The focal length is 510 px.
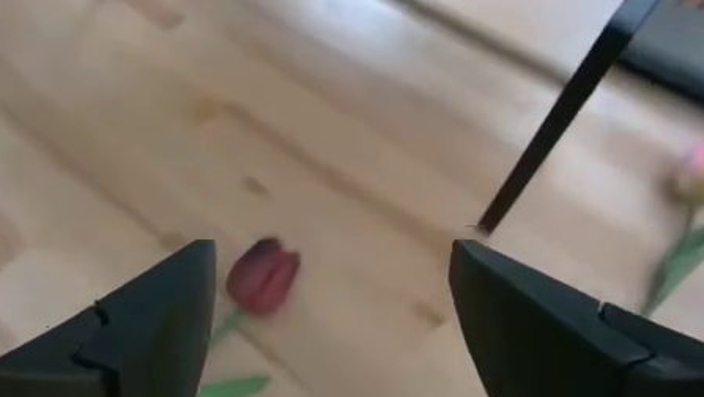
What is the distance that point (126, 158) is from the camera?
0.354 metres

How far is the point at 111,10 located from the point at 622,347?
1.557 feet

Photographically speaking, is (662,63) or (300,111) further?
(662,63)

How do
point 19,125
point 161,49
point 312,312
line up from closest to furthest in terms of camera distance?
point 312,312 → point 19,125 → point 161,49

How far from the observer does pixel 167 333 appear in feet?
0.245

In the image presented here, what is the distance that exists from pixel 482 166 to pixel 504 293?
303 mm

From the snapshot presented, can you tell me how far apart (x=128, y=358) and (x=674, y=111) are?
0.465 meters

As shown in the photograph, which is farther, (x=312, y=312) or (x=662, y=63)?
(x=662, y=63)

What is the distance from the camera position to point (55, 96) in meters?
0.376

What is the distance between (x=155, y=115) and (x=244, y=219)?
11.5 cm

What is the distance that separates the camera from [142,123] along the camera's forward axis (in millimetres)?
370

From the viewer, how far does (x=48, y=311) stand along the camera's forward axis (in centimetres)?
29.7

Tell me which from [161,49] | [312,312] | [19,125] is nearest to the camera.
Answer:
[312,312]

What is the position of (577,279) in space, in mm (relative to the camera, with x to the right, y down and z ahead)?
(141, 51, 341)

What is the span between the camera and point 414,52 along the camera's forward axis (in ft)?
1.410

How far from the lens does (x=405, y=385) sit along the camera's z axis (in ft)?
0.981

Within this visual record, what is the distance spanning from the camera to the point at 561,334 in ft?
0.239

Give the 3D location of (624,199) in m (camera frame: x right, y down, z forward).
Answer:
(0.188, 0.000, 0.377)

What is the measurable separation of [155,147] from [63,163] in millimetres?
66

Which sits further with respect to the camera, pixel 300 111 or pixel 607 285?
pixel 300 111

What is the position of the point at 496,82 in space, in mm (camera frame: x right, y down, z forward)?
(115, -93, 421)

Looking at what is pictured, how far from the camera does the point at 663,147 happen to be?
404 mm

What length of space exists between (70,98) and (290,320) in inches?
9.69
